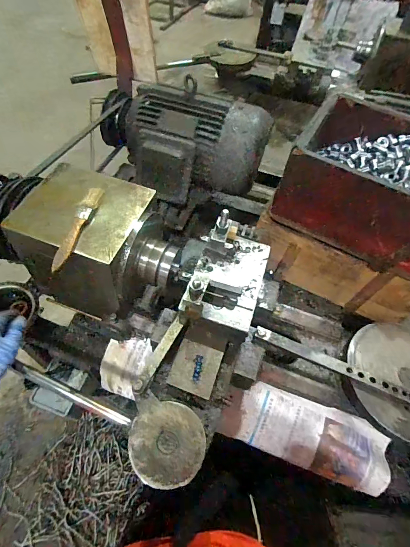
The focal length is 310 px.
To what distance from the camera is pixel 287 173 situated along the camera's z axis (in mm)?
574

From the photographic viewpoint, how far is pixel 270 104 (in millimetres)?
1355

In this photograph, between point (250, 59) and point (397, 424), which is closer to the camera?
point (397, 424)

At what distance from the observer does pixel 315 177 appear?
1.806ft

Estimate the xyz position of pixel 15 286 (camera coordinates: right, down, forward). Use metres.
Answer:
(-0.413, 0.028, 0.647)

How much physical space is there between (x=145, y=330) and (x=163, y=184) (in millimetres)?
334

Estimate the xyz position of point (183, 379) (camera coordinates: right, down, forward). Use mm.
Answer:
(-33, 158, 462)

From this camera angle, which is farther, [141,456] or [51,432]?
[51,432]

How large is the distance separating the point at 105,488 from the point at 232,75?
1581 millimetres

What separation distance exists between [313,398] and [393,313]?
29.7 cm

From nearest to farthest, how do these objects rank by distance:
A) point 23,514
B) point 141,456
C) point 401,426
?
point 141,456
point 401,426
point 23,514

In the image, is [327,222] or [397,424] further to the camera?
[327,222]

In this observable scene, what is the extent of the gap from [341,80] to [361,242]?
91.4 cm

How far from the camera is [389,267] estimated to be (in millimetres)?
601

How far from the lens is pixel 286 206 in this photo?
2.005 feet

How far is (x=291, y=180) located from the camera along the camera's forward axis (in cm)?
57.6

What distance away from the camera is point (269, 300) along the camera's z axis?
579 mm

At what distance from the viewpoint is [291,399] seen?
0.580m

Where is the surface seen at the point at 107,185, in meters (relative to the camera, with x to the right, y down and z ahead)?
(-0.150, -0.133, 0.464)

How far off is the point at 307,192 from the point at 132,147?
0.424m

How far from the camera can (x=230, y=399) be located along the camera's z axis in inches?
22.62

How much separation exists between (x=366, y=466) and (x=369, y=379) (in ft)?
0.558

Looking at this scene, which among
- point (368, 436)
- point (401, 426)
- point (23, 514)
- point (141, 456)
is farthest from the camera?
point (23, 514)
